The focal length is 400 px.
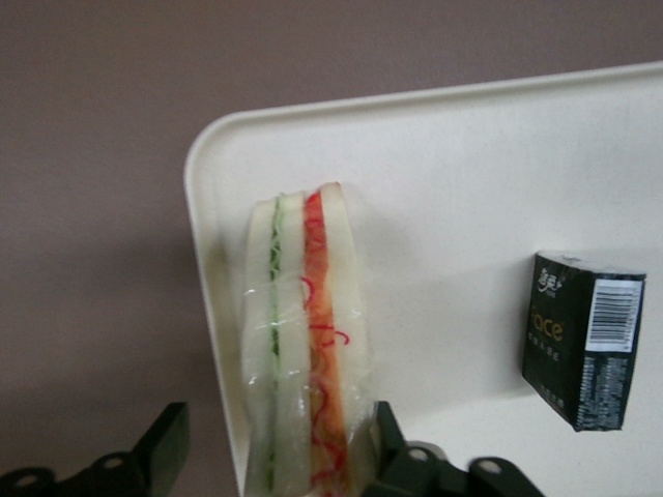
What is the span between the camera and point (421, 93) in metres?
0.21

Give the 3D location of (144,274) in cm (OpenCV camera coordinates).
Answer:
(-10.8, 1.2, 22.8)

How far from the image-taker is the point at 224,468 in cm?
24.5

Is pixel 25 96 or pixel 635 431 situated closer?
pixel 25 96

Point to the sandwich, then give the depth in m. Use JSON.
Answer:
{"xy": [305, 342], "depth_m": 0.160}

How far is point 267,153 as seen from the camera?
217mm

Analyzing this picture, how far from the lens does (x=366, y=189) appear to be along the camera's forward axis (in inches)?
8.63

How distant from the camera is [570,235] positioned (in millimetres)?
223

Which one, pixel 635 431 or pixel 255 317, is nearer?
pixel 255 317

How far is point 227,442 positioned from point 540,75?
10.78 inches

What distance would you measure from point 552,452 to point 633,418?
0.05m

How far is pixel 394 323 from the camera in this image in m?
0.23

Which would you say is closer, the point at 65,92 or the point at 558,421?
the point at 65,92

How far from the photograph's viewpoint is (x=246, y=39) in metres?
0.21

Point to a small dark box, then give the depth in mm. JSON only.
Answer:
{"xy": [582, 338], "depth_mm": 181}

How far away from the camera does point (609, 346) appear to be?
0.18 m

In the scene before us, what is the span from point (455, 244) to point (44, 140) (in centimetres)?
23.2

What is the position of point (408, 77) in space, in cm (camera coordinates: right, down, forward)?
(3.9, -9.3, 21.1)

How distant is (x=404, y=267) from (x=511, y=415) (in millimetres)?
111
